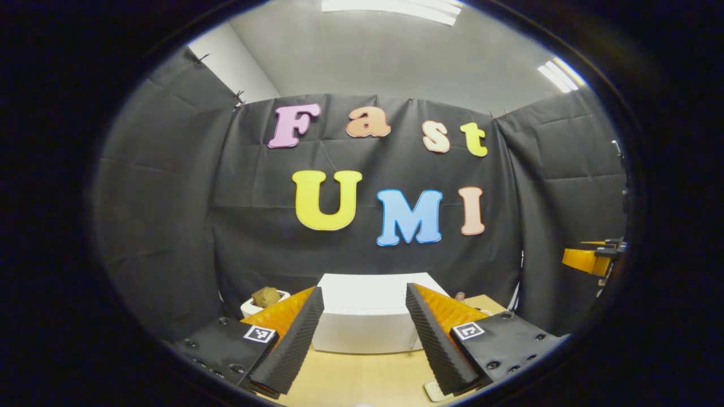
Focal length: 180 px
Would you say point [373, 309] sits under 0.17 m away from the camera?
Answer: No
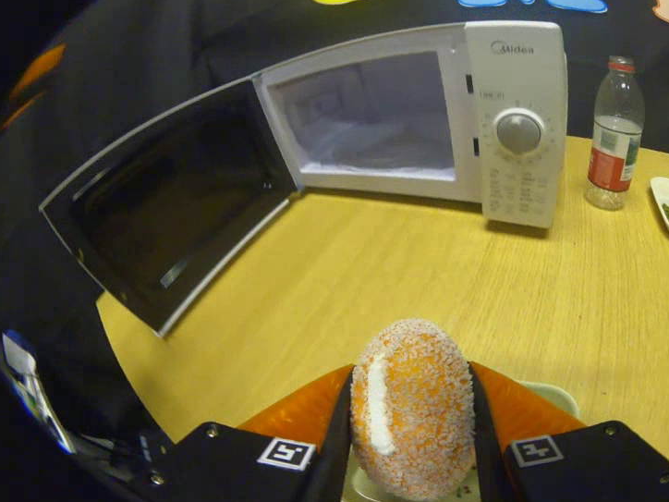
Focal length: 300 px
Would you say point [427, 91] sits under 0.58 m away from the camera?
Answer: Yes
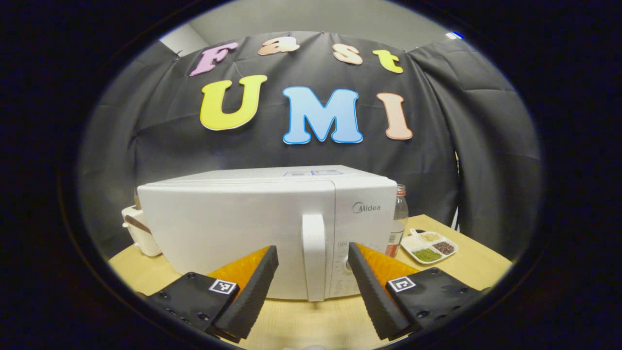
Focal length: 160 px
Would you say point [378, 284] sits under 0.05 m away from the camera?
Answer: No
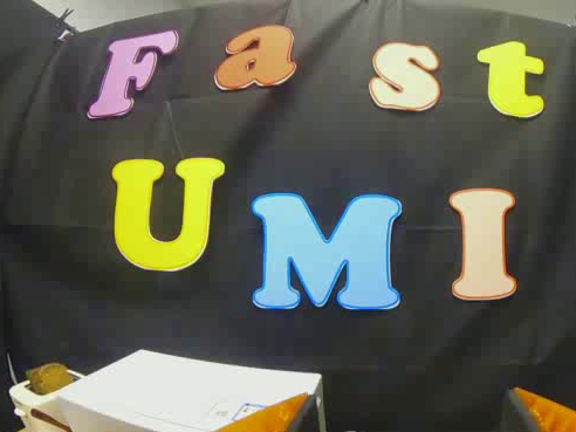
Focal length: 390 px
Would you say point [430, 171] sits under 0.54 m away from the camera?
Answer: No
